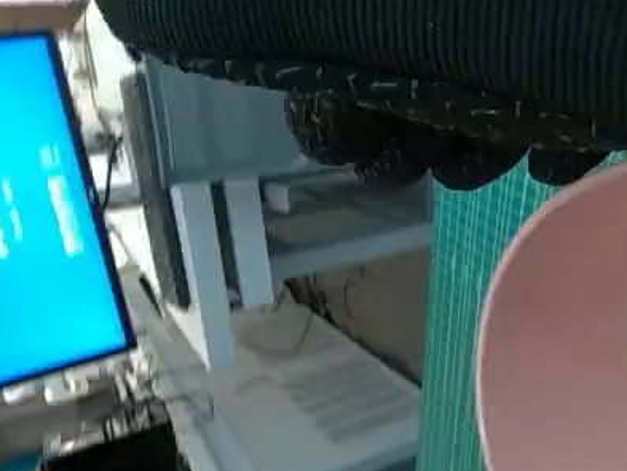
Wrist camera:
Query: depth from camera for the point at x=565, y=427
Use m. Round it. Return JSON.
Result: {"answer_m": 0.19}
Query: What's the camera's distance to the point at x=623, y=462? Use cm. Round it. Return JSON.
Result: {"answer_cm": 19}
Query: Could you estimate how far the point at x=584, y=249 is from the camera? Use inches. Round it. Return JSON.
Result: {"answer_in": 6}
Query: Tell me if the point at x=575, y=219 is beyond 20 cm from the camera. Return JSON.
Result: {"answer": false}
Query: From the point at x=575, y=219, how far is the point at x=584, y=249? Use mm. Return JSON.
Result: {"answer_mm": 14}
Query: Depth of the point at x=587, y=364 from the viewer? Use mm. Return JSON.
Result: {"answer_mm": 182}
